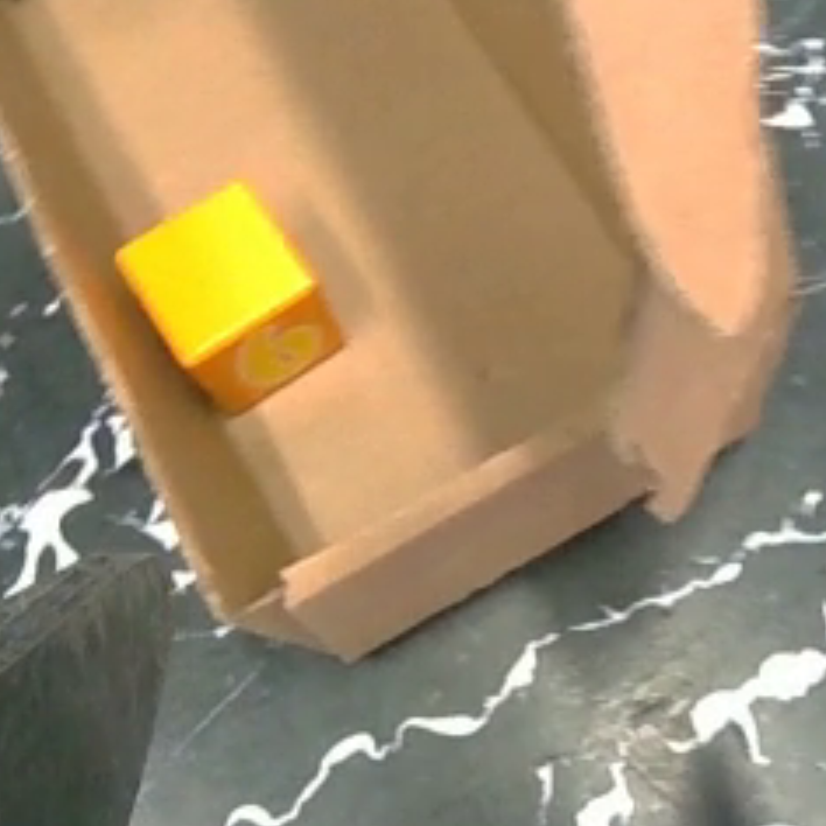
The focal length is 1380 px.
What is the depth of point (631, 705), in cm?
26.7
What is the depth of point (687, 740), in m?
0.265
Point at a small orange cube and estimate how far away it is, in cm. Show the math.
Location: (225, 285)
Opposite edges: (177, 214), (288, 384)
Apparent size = √((288 − 177)² + (384 − 214)²) = 203 px
True size ≈ 4.0 cm
Distance from the camera = focal length × true size ÷ apparent size = 1380 × 4.0 ÷ 203 = 27.2 cm
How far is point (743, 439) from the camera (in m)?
0.282
